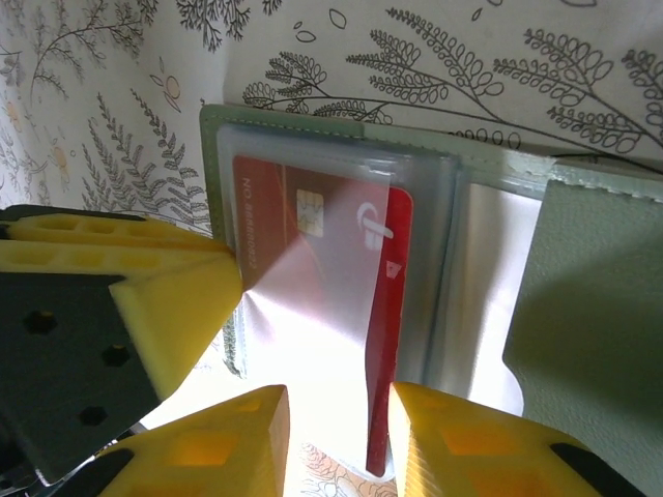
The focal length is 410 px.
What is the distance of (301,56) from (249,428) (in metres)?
0.085

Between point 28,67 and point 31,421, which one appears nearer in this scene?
point 31,421

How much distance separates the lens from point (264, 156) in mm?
103

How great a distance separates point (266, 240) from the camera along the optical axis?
0.114 meters

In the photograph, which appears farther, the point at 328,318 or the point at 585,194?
the point at 328,318

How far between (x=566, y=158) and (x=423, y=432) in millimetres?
55

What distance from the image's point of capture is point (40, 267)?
3.64 inches

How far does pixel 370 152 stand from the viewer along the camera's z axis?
0.086 meters

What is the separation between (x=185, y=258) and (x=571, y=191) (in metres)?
0.095

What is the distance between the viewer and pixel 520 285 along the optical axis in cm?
8.4

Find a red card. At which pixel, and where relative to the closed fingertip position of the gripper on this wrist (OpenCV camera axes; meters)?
[311, 223], offset (-0.007, -0.042, 0.008)

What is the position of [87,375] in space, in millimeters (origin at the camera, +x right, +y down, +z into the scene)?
(-59, 30, 95)

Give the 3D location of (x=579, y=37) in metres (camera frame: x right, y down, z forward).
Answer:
(0.040, -0.035, 0.066)

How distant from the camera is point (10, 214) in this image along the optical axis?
12.0 centimetres

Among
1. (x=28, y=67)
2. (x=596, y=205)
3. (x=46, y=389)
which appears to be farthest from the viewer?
(x=28, y=67)

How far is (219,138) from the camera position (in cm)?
11.3

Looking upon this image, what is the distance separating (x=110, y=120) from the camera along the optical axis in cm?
17.1

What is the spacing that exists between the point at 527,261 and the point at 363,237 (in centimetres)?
3.5
